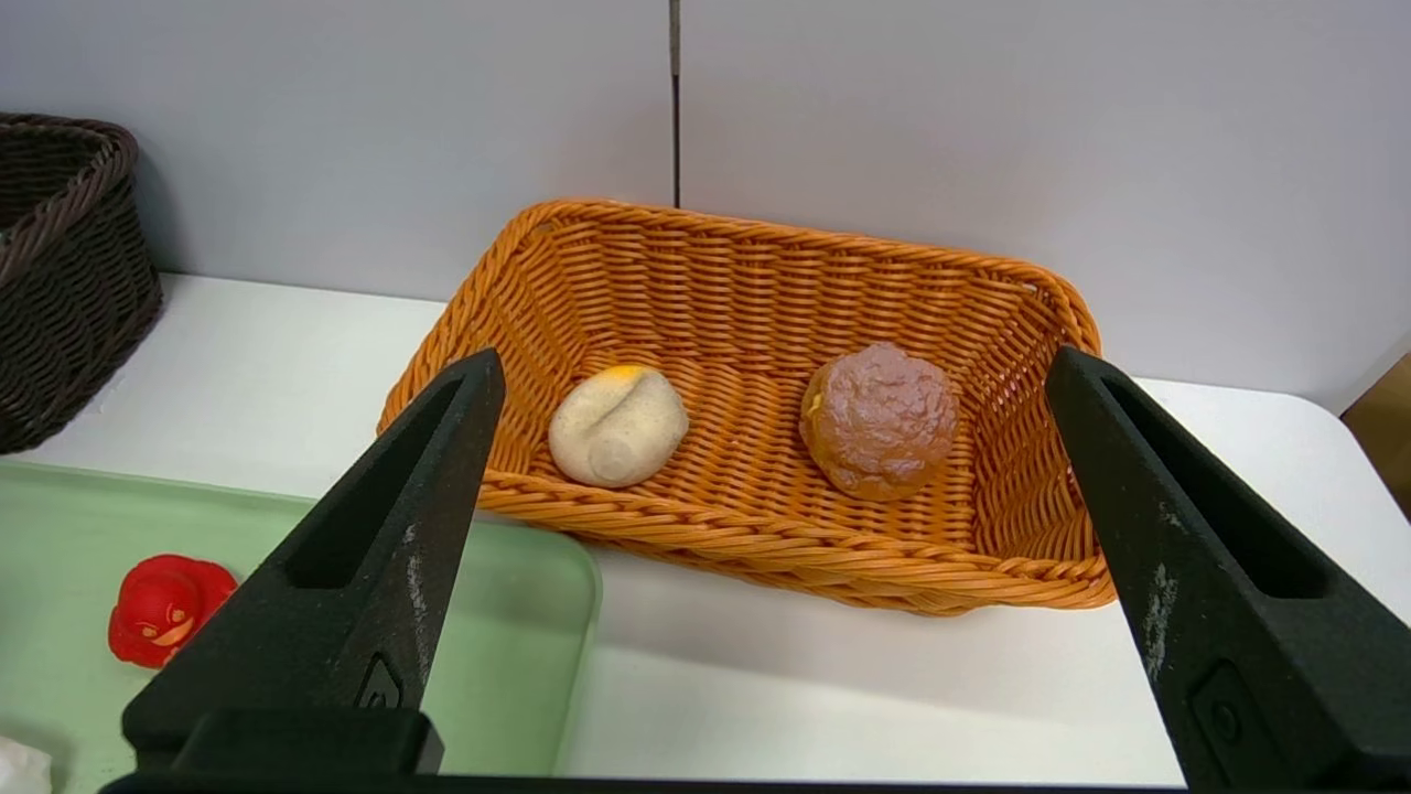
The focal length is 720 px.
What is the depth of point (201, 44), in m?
0.363
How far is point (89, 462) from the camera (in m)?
0.377
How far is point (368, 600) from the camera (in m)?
0.077
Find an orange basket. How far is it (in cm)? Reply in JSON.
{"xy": [718, 299], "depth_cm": 39.9}
